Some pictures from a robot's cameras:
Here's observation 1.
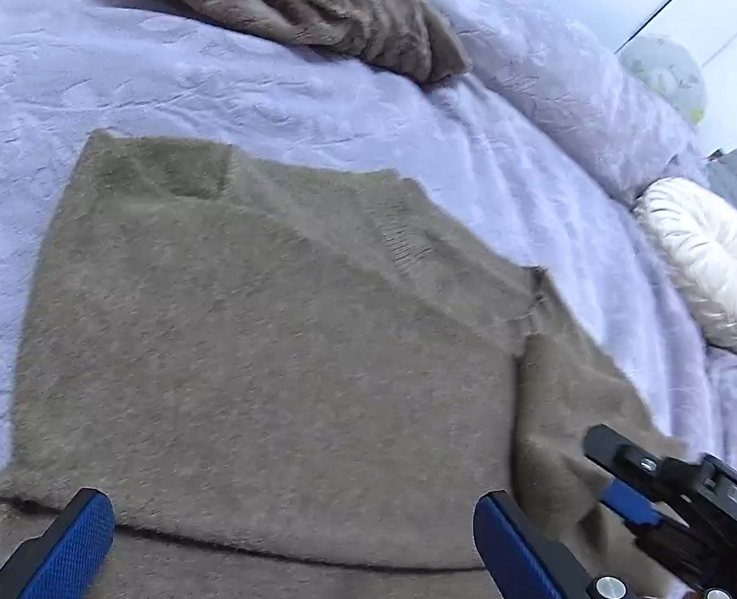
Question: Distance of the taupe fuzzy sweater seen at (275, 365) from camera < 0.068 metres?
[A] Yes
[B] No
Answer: B

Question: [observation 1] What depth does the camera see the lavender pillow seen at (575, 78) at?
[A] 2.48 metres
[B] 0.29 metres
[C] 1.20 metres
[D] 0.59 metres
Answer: D

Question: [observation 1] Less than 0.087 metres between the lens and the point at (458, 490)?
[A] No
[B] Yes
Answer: A

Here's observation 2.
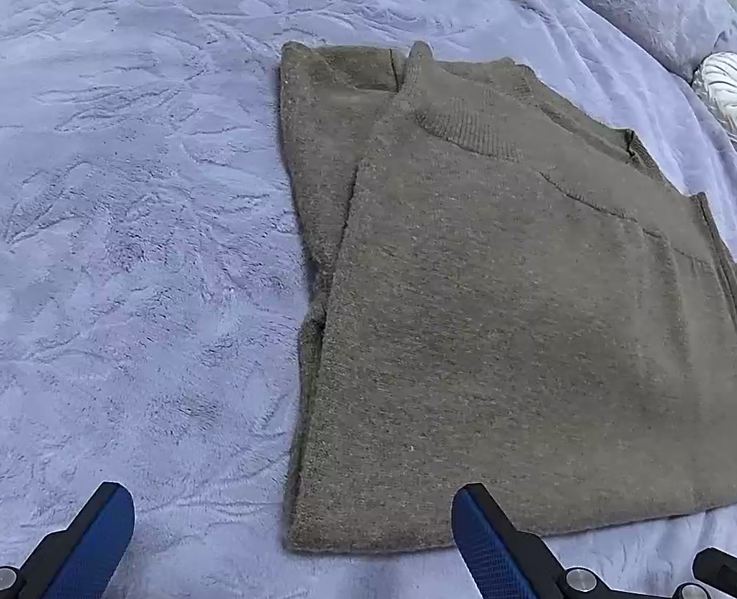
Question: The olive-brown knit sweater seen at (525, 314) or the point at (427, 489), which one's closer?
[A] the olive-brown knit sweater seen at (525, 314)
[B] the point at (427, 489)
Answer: B

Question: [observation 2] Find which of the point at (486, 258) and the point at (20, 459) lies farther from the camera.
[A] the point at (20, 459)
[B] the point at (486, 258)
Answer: B

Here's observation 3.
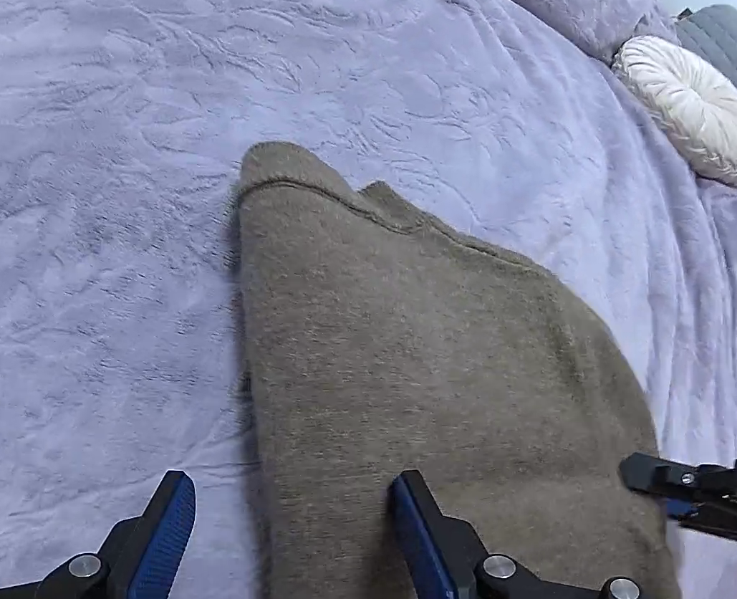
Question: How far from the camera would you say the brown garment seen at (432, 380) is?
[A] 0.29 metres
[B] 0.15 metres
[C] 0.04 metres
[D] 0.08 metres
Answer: B

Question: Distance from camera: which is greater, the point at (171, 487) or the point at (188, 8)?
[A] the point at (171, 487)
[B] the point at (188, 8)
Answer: B

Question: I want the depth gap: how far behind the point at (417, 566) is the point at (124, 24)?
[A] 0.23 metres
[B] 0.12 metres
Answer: B

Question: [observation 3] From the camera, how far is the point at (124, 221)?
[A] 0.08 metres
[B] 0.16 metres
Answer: B

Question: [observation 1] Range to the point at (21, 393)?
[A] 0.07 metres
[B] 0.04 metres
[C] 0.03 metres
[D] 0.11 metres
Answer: D

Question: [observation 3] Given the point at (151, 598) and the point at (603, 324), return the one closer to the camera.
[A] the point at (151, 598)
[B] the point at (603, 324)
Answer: A

